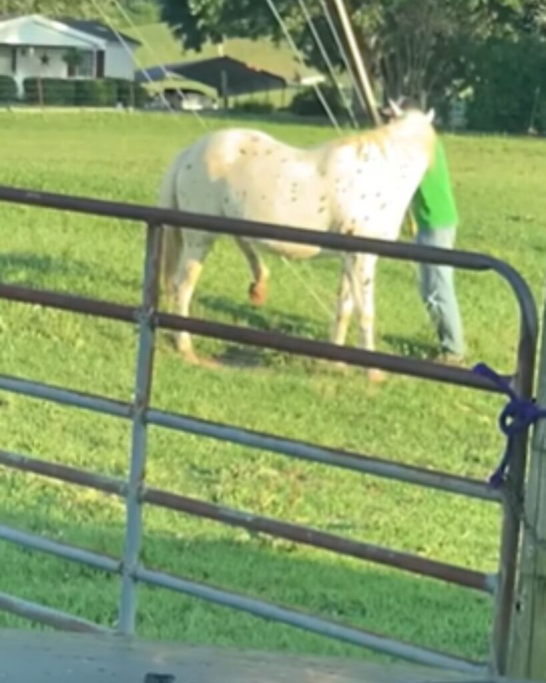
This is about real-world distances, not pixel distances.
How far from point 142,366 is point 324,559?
198 centimetres

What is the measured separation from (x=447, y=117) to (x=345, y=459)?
40314 mm

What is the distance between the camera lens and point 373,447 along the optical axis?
7.91 meters

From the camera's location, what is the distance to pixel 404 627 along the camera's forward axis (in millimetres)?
5020

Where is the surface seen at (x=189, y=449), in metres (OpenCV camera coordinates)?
(-0.36, 0.47, 7.43)

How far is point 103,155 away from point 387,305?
592 inches

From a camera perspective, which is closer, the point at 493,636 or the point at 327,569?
the point at 493,636

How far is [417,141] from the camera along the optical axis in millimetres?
10266

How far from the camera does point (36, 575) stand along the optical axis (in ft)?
17.9

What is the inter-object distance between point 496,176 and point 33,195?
20.5 m

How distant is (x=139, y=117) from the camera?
39.1 meters

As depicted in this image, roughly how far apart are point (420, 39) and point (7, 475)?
3591 centimetres

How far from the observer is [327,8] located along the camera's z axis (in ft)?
37.7

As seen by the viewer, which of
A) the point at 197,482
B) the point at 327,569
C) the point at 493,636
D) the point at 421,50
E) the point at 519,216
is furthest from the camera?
the point at 421,50

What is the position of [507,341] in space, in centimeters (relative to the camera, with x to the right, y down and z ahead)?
(143, 0, 1053)

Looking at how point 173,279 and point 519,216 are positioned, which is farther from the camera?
point 519,216

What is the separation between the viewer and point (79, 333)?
9.99 meters

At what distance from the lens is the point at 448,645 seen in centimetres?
485

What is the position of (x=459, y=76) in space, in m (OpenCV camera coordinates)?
(4.69, -6.68, 43.59)

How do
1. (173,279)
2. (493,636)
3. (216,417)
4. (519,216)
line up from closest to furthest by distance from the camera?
(493,636)
(216,417)
(173,279)
(519,216)

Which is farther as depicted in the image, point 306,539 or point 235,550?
point 235,550

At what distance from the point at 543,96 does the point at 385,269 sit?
29.4 meters

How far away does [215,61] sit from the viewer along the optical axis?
61.9 metres
